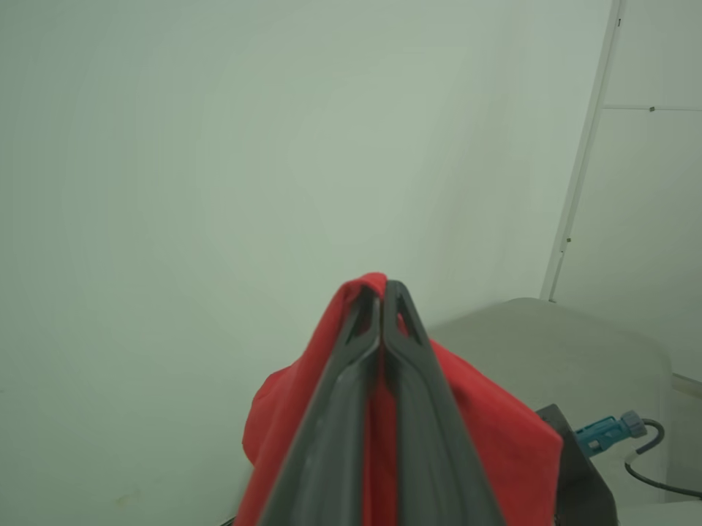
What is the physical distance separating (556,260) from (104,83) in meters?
1.76

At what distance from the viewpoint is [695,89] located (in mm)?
1150

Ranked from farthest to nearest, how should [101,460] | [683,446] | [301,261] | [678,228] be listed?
1. [678,228]
2. [683,446]
3. [301,261]
4. [101,460]

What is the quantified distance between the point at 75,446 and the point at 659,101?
6.136 ft

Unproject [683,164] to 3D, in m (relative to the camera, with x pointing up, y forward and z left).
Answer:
(0.392, 1.249, -1.291)

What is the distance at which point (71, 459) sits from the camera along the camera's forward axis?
1.460 ft

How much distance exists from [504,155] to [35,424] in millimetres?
1191

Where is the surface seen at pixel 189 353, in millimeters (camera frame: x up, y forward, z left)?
(-133, 526, 235)

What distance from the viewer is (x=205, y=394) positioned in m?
0.56

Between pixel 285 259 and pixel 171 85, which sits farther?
pixel 285 259

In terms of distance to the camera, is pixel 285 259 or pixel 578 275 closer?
pixel 285 259

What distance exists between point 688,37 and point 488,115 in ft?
3.09

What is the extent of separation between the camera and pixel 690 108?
1.17m

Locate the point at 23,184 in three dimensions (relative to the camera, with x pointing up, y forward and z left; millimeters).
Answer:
(77, 360, 321)

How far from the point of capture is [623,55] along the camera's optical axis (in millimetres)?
1231

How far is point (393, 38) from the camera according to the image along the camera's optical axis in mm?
620

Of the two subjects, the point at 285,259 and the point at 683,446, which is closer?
the point at 285,259

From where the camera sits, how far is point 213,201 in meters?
0.50

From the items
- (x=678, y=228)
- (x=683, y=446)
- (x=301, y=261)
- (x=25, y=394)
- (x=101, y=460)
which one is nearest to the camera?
(x=25, y=394)

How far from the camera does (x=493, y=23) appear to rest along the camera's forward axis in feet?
2.68

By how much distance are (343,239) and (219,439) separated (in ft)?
1.35

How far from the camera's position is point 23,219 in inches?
14.47

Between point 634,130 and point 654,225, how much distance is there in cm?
40.1
